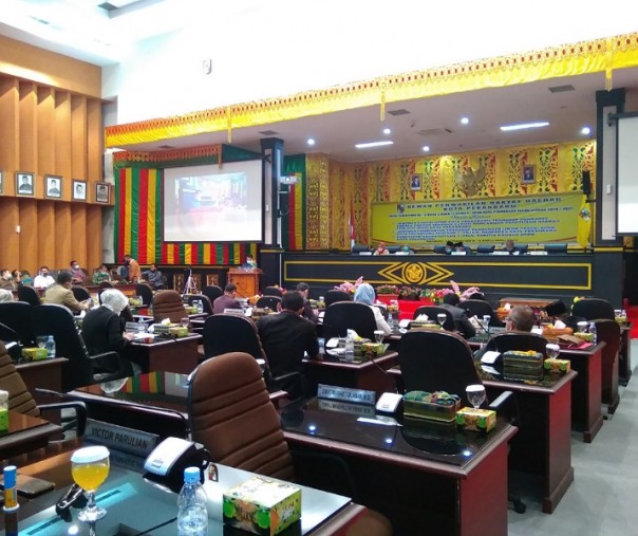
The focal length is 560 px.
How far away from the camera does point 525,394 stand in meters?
3.06

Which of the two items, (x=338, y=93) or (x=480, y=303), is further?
(x=338, y=93)

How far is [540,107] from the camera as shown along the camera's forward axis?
8906mm

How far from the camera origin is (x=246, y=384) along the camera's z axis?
2020 millimetres

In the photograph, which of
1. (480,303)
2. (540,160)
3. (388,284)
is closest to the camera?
(480,303)

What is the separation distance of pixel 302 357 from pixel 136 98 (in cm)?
1010

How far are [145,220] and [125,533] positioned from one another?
1241 cm

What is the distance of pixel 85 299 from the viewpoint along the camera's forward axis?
295 inches

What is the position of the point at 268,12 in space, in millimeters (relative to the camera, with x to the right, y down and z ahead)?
(-884, -4505, 9906)

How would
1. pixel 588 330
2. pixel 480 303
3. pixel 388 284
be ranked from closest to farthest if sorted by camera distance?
pixel 588 330
pixel 480 303
pixel 388 284

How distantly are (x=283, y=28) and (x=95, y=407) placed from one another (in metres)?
8.53

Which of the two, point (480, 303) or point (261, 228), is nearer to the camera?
point (480, 303)

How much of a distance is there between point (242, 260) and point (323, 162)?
291 cm

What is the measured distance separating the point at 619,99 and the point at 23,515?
864 cm

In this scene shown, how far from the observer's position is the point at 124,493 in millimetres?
1445

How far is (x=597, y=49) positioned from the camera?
6875 mm

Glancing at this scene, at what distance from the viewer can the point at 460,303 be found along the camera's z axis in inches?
213

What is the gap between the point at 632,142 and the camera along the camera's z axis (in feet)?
24.8

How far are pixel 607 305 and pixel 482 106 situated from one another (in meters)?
4.58

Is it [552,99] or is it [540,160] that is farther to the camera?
[540,160]

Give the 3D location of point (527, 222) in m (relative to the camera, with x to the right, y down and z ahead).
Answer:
(4.58, -1.00, 12.35)

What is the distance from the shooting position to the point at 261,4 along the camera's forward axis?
9.98 metres

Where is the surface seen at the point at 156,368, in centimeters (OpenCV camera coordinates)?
(-126, 78, 435)
